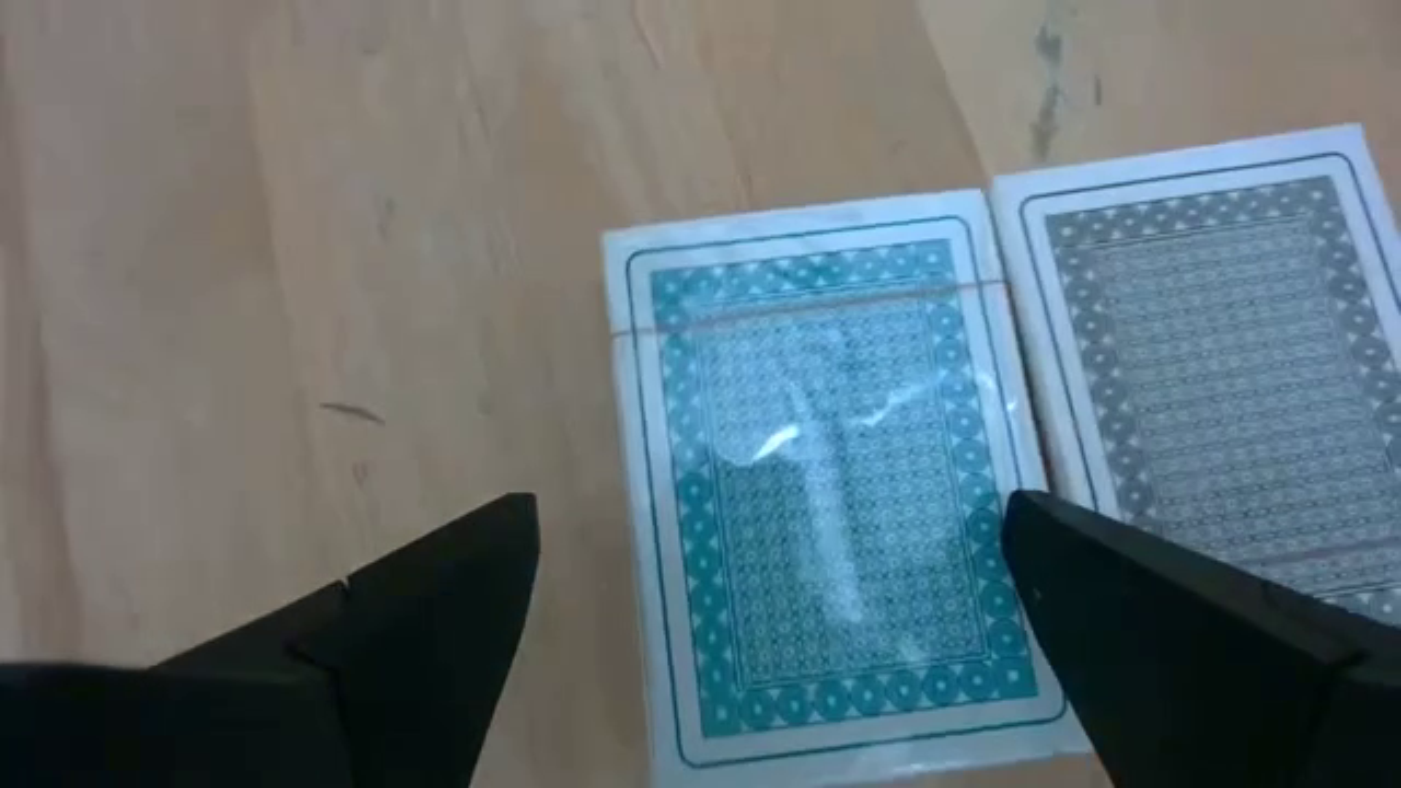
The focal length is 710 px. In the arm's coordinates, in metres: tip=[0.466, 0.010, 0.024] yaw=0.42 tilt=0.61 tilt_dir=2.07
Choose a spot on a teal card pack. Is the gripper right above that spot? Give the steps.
Teal card pack: pixel (832, 473)
Spot straight below the gripper: (770, 519)
Offset right in the picture: about 0.010 m
Offset up in the picture: about 0.007 m
Picture right, in the arm's axes = (cos(yaw), sin(yaw)) = (cos(0.42), sin(0.42)) = (0.913, 0.408)
Picture up, in the arm's axes = (-sin(yaw), cos(yaw)) = (-0.408, 0.913)
Move = offset right * picture right + offset up * picture up = 0.010 * (0.913, 0.408) + 0.007 * (-0.408, 0.913) = (0.006, 0.010) m
New position = tip + move = (0.466, 0.010) + (0.006, 0.010) = (0.472, 0.020) m
Distance to move = sqrt(0.006^2 + 0.010^2) = 0.012 m
Lined up (within 0.02 m)? 0.012 < 0.02, so yes
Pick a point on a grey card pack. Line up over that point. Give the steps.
Grey card pack: pixel (1226, 360)
Spot straight below the gripper: (770, 519)
Offset right in the picture: about 0.075 m
Offset up in the picture: about 0.026 m
Picture right, in the arm's axes = (cos(yaw), sin(yaw)) = (cos(0.42), sin(0.42)) = (0.913, 0.408)
Picture up, in the arm's axes = (-sin(yaw), cos(yaw)) = (-0.408, 0.913)
Move = offset right * picture right + offset up * picture up = 0.075 * (0.913, 0.408) + 0.026 * (-0.408, 0.913) = (0.058, 0.054) m
New position = tip + move = (0.466, 0.010) + (0.058, 0.054) = (0.524, 0.064) m
Distance to move = sqrt(0.058^2 + 0.054^2) = 0.079 m
Lined up already (within 0.02 m)? 0.079 >= 0.02, so no
